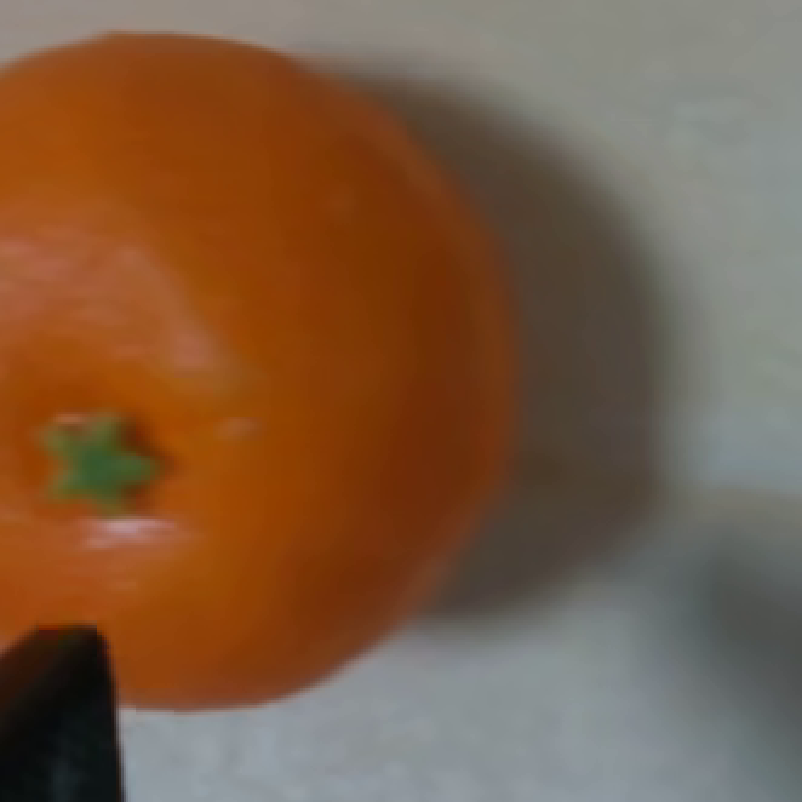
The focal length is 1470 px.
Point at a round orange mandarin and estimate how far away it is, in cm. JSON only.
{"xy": [153, 364], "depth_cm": 14.2}
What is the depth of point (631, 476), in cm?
19.9
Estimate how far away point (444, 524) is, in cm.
16.8
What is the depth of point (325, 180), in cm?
15.4
